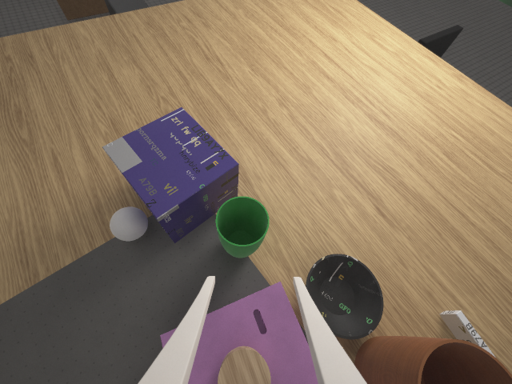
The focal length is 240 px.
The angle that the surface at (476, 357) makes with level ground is 90°.
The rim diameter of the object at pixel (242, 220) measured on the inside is 2 inches.
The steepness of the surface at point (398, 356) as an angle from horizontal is 89°.
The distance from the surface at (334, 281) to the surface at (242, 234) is 5 inches.
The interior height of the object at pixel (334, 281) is 1 inch.
